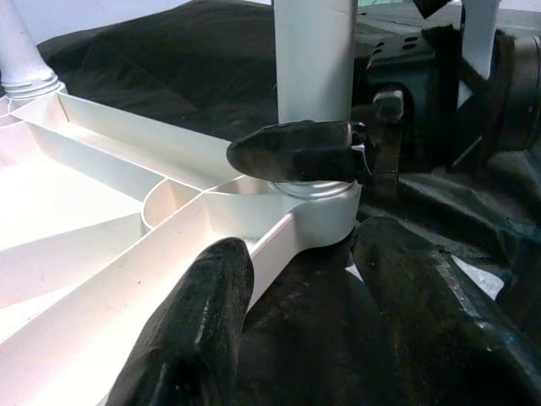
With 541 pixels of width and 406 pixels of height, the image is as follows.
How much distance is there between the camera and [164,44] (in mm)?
429

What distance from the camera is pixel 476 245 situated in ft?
0.669

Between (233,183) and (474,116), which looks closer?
(474,116)

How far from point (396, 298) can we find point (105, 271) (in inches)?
4.86

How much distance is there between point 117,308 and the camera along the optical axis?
6.15 inches

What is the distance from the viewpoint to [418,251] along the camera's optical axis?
2.90 inches

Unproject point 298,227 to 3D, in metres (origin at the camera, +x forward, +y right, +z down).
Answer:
(0.185, 0.013, 0.013)

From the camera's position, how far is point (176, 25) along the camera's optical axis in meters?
0.481

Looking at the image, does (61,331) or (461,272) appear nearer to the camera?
(461,272)

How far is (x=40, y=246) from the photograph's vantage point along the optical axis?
0.556 ft

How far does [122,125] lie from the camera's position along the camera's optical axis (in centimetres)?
29.8

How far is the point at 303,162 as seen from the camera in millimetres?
152

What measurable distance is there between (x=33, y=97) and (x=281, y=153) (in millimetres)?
302

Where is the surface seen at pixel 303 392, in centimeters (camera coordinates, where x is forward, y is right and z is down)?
(14.7, 1.3, 8.1)

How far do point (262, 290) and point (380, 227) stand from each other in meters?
0.103

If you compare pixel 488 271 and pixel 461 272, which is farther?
pixel 488 271

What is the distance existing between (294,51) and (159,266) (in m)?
0.123

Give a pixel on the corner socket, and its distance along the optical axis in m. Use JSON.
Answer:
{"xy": [316, 194], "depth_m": 0.173}
